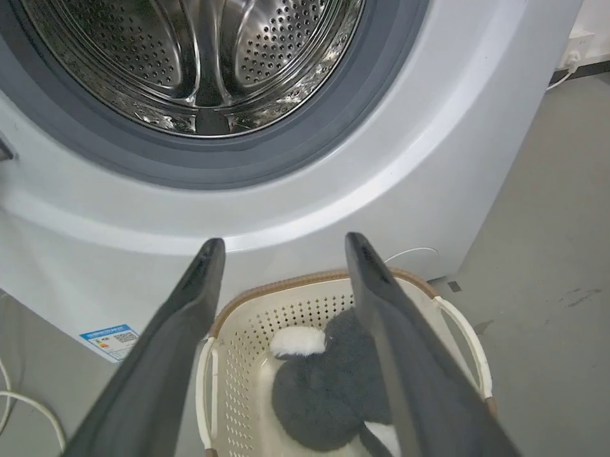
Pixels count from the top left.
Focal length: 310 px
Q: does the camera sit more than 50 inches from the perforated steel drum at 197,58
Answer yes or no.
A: no
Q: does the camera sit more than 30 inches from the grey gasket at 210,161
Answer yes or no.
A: no
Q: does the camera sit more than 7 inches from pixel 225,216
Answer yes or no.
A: yes
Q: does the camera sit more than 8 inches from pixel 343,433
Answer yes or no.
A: yes
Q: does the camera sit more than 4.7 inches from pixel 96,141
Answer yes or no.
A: yes
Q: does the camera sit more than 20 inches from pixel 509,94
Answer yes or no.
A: no
